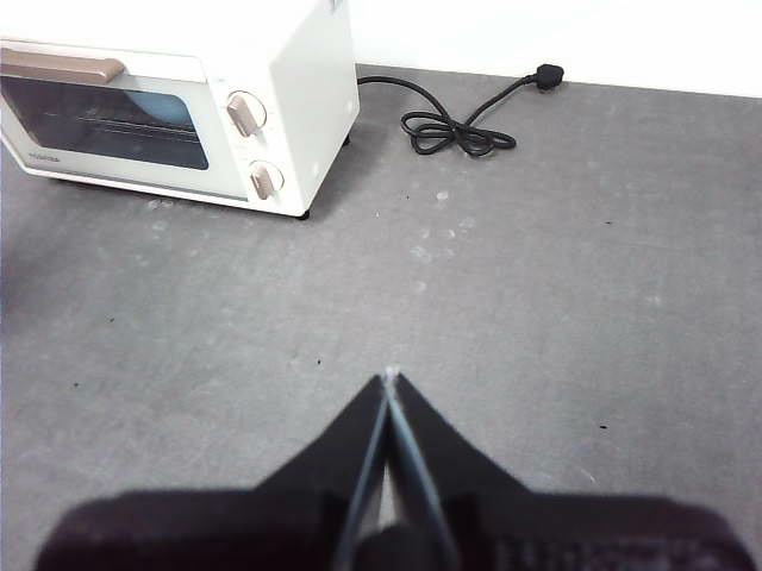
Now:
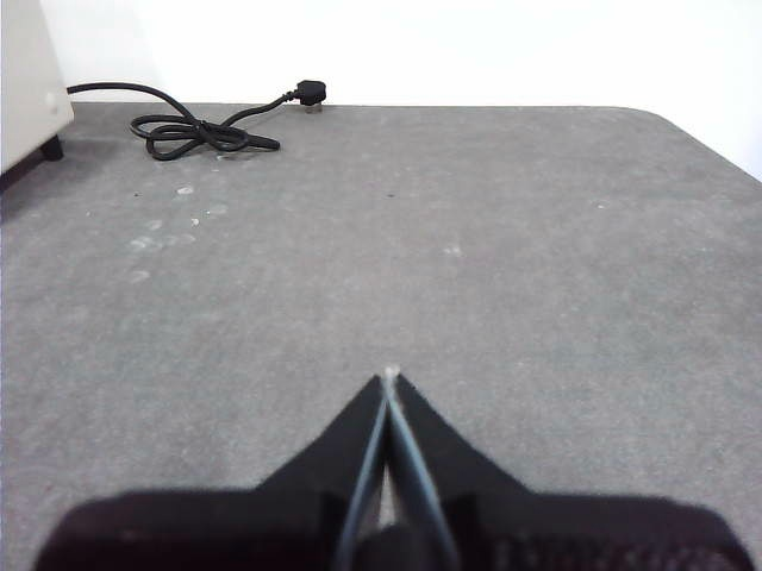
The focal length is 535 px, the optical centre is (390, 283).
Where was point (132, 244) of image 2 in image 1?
[411, 253]
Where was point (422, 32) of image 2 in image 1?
[672, 23]
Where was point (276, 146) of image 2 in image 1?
[513, 145]
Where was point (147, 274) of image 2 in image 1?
[424, 285]
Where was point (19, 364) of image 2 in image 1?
[360, 352]
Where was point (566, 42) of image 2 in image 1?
out of view
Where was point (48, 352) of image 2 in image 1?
[375, 345]
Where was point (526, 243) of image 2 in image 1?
[721, 301]
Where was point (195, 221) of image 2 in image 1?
[452, 234]
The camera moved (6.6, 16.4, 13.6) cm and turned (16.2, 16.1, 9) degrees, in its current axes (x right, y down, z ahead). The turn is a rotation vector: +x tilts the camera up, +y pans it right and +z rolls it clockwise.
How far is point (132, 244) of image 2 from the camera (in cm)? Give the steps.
Same point in image 1: (411, 253)
Lens distortion: small
With the camera's turn undone = (411, 253) rotated by (-16.2, -16.1, -9) degrees = (263, 418)
Disparity in y = 418 - 244 = 174 px
Pixels from centre = 418 - 283 = 135 px
Depth = (focal length · move down - pixels from centre · move ahead) / disparity = (535 · 16.4 - 135 · 13.6) / 174 = (8774 - 1836) / 174 = 6938 / 174 = 39.9 cm
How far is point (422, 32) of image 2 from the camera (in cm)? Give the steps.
Same point in image 1: (672, 23)
Lens distortion: small
With the camera's turn undone = (672, 23) rotated by (-16.2, -16.1, -9) degrees = (460, 183)
Disparity in y = 183 - 32 = 151 px
Pixels from centre = 183 - 283 = -100 px
Depth = (focal length · move down - pixels from centre · move ahead) / disparity = (535 · 16.4 - (-100) · 13.6) / 151 = (8774 - (-1360)) / 151 = 10134 / 151 = 67.1 cm
